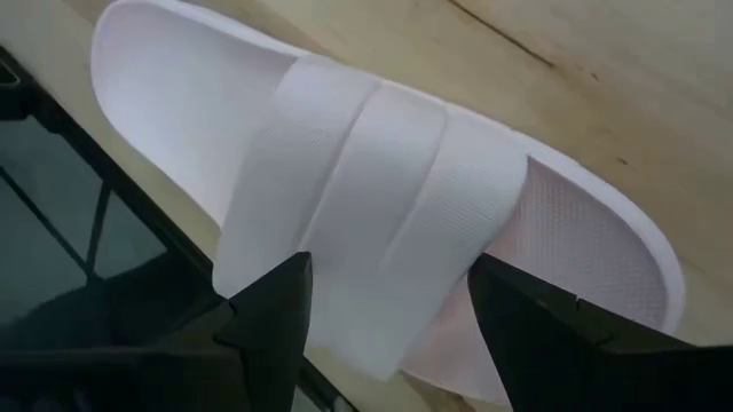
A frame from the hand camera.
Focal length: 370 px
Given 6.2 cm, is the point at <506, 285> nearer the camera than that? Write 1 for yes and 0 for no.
0
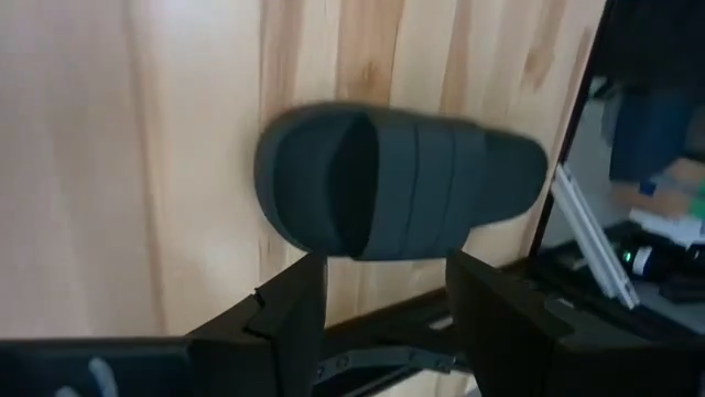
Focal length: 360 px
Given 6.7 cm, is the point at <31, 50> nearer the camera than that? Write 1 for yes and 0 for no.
0
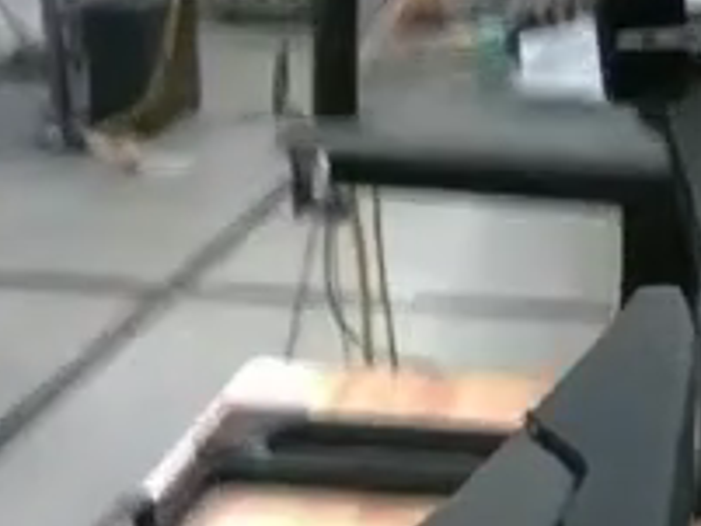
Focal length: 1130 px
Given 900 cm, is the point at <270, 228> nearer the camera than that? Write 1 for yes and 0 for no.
1
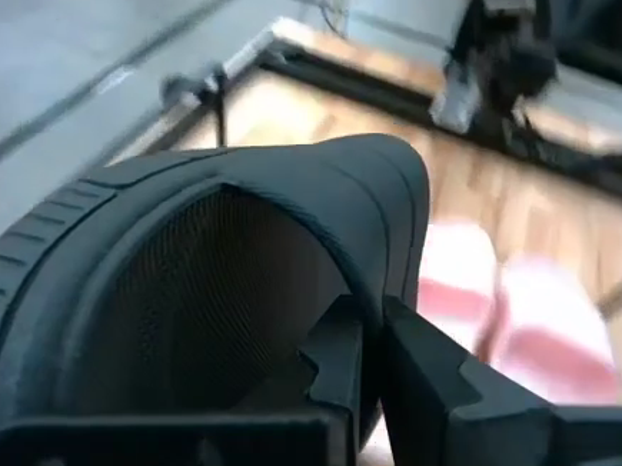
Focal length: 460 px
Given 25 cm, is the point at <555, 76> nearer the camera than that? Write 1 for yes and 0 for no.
0
